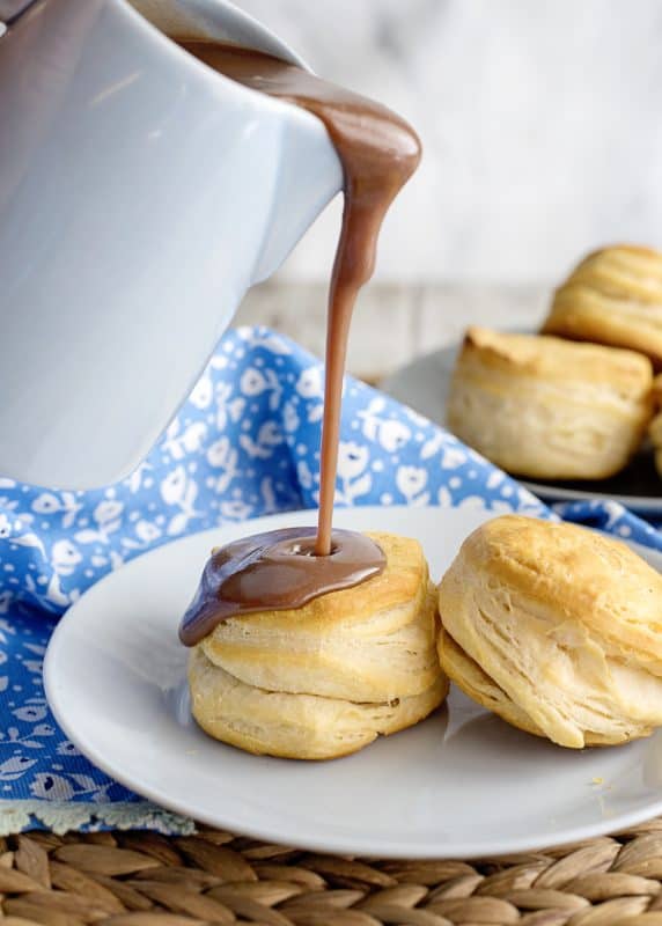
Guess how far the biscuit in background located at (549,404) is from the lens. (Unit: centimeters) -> 66.6cm
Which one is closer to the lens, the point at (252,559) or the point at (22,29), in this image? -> The point at (22,29)
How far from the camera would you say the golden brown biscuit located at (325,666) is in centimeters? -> 44.9cm
